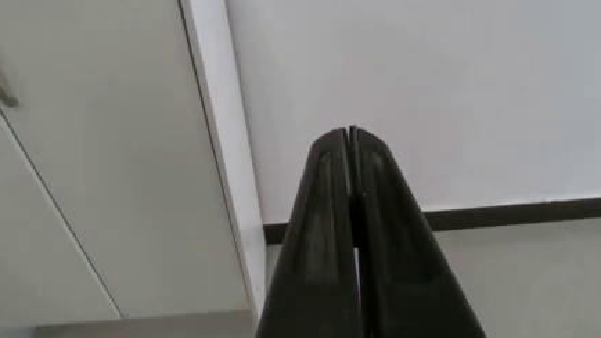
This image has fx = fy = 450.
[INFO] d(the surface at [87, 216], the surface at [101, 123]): 23cm.
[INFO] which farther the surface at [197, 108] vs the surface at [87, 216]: The surface at [87, 216].
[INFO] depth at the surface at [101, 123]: 72cm.
